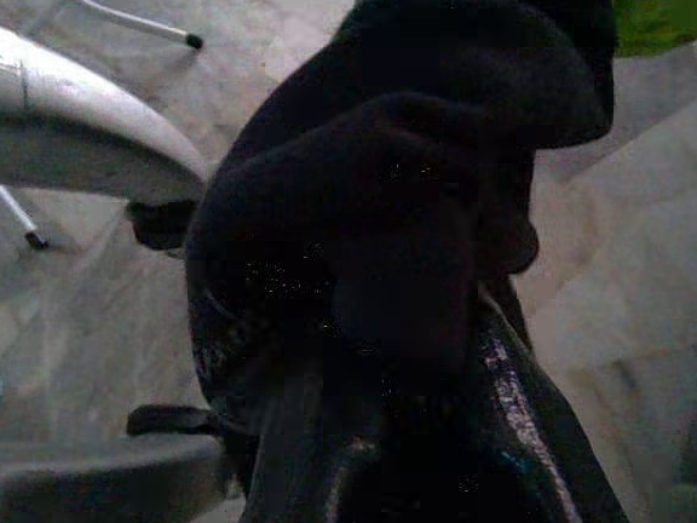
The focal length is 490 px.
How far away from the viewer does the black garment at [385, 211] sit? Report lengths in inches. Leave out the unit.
2.4
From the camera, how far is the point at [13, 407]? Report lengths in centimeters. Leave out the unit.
83.4
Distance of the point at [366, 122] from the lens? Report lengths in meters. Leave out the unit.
0.061
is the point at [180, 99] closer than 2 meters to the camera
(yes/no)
Yes
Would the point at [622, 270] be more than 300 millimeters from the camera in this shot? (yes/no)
Yes
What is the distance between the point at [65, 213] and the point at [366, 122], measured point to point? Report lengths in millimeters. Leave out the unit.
1020
